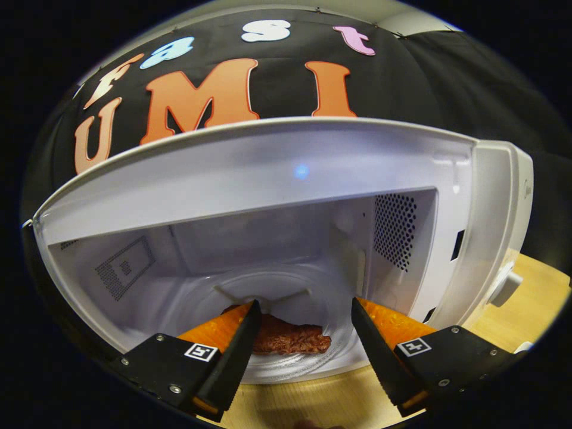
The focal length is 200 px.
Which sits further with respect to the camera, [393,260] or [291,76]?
[291,76]

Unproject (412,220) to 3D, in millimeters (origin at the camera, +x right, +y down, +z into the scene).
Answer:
(78, 4, 99)

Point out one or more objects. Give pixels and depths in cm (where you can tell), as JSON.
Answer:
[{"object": "white microwave", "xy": [288, 173], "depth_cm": 6.3}, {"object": "glass turntable", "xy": [276, 292]}]

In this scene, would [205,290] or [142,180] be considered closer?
[142,180]

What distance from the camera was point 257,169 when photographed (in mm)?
61

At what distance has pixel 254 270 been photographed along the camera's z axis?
12.83 inches

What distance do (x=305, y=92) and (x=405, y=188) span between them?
559 millimetres

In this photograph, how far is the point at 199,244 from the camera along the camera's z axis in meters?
0.320

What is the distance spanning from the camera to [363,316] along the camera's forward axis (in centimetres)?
10.6

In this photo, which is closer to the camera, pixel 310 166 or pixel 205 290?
pixel 310 166

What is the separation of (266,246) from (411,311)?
268 millimetres

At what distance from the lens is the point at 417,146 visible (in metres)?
0.065

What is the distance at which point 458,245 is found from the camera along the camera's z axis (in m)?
0.083

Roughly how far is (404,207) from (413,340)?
3.67 inches

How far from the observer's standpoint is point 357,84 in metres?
0.466

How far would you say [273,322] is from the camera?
171mm

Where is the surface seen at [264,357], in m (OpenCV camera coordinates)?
(-0.026, 0.167, 0.142)

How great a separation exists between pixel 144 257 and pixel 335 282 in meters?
0.303
